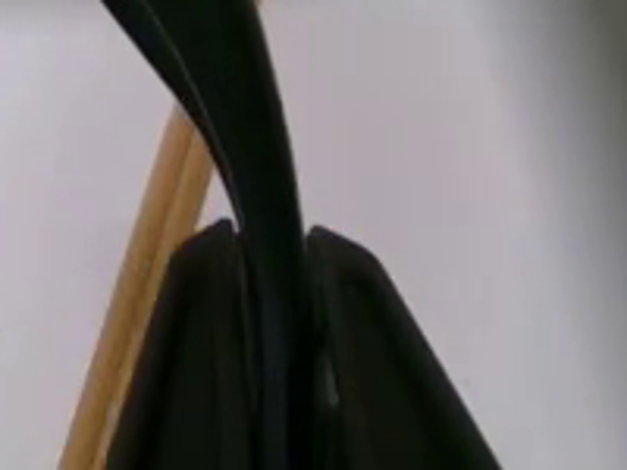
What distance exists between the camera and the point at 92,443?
8.90 inches

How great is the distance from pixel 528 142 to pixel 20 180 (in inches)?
5.02

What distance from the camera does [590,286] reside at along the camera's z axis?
25.4cm

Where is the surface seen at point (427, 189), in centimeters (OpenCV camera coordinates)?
(2.7, -1.1, 25.9)

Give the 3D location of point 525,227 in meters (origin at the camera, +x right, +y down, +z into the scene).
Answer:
(0.051, -0.001, 0.258)

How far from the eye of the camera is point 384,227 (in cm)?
25.4

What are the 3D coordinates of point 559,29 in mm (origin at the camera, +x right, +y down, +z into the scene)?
(63, -53, 279)

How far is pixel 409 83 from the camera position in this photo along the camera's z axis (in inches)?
10.60

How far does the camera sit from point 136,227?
24.4 centimetres

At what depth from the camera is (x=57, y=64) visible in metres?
0.26

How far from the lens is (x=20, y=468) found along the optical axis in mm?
225

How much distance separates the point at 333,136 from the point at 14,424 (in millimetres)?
106

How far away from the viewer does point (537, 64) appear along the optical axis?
275mm

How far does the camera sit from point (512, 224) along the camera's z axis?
0.26 meters
